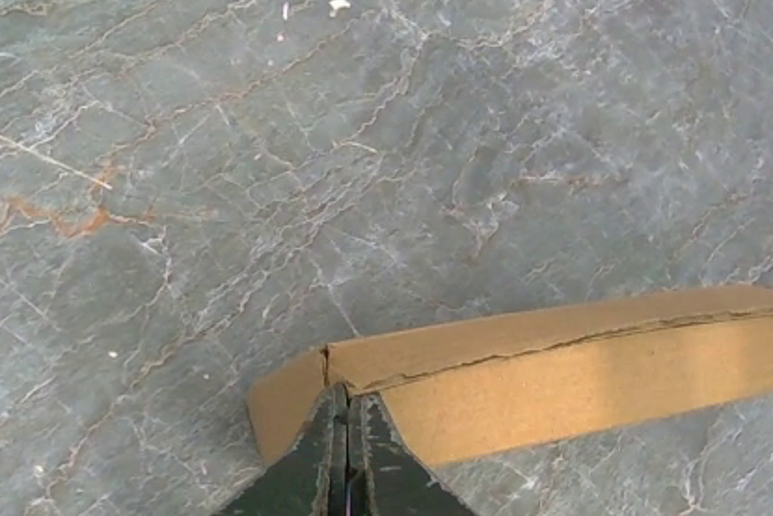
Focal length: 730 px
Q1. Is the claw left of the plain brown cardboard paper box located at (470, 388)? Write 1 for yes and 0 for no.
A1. 1

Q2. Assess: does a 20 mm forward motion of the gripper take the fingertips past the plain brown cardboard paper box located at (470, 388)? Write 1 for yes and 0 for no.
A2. 1

